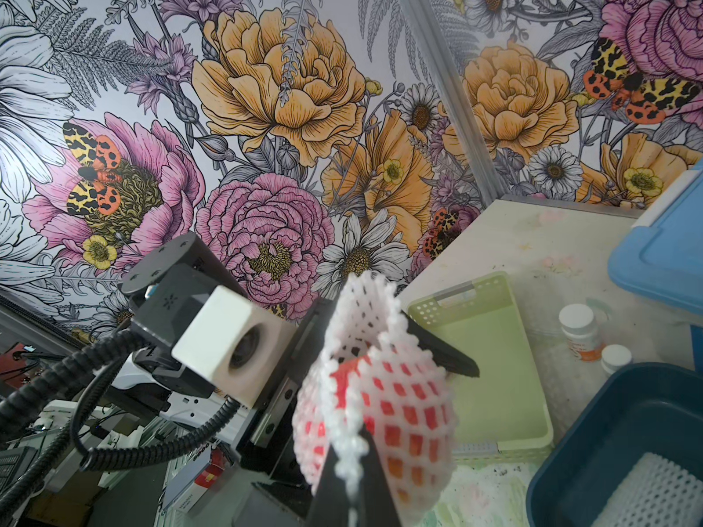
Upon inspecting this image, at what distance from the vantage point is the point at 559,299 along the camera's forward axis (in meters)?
0.53

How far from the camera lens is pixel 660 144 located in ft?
1.61

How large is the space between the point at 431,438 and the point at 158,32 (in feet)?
2.39

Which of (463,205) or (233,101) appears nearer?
(233,101)

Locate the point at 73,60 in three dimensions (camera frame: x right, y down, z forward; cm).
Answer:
(-47.0, -31.9, 51.5)

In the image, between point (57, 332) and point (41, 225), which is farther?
point (57, 332)

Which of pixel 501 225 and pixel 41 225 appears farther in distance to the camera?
pixel 501 225

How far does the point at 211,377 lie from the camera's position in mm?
111

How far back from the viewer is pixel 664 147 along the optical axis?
490 mm

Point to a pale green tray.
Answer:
(487, 365)

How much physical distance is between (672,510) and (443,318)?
0.39 metres

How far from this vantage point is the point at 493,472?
412 millimetres

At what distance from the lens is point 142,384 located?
42.0cm

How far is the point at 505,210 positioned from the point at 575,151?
0.20 m

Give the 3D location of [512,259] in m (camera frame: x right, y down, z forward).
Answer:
(0.361, -0.006, 0.659)

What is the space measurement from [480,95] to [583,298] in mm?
486

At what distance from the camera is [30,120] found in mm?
514

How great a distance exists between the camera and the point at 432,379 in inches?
3.89
